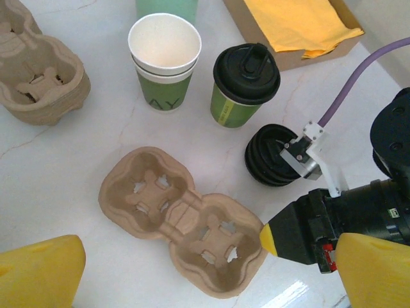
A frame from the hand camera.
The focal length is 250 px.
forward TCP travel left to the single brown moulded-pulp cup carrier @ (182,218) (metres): 0.176
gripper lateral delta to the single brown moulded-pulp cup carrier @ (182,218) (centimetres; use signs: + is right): -3.1
